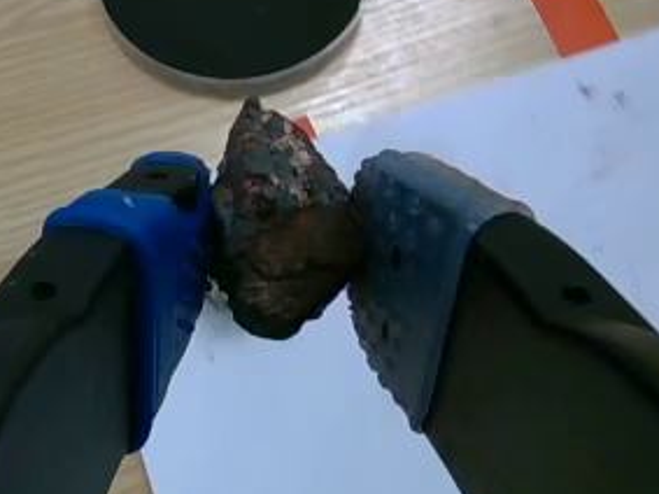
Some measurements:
Say whether the spot at pixel <252, 490> is located less than 0.3m from the camera that shot this. Yes.
depth of the spot at pixel <282, 476> Roughly 0.251m.
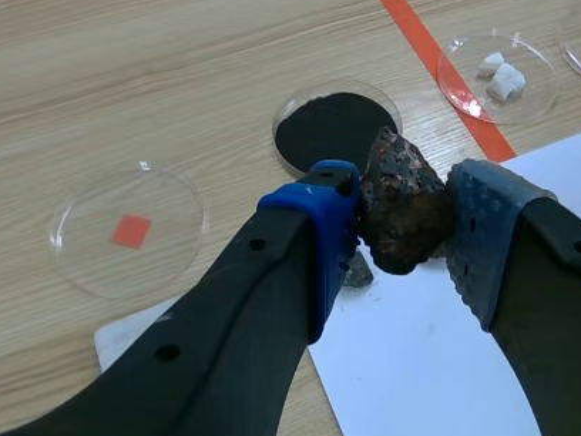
Say whether the paper at pixel <416, 383> is located less than 0.2m from the camera that shot this. No.
depth of the spot at pixel <285, 433> Roughly 0.291m.
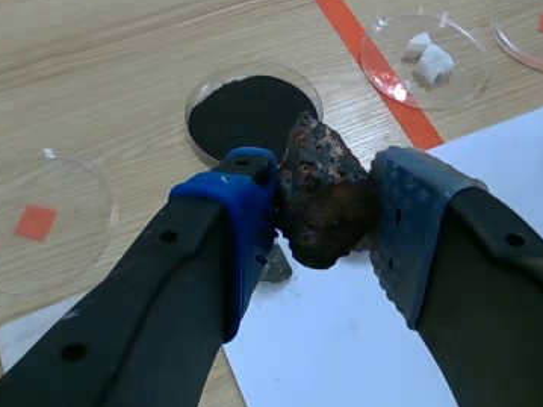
Say whether the dark reddish-brown rough mineral at pixel <315, 188> is located less than 0.3m from the camera that shot this. Yes.
depth of the spot at pixel <516, 313> Roughly 0.096m.
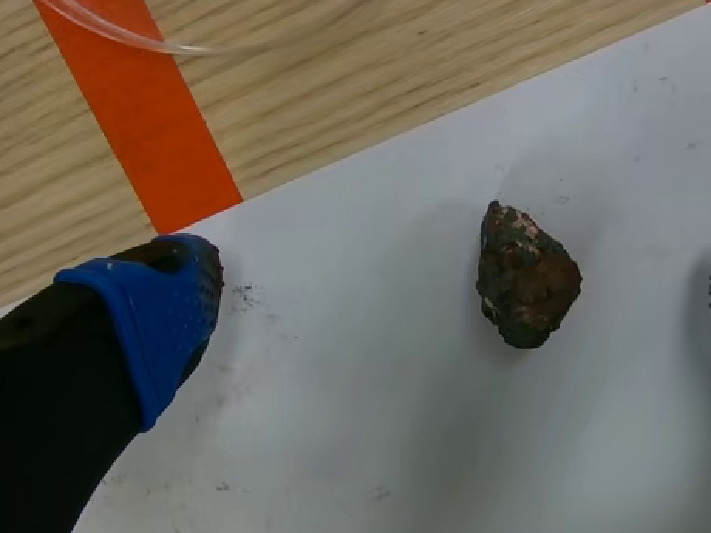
Say whether the dark reddish-brown mineral at pixel <526, 274> is located less than 0.054m from the camera that shot this. No.
depth of the spot at pixel <694, 37> Roughly 0.107m.
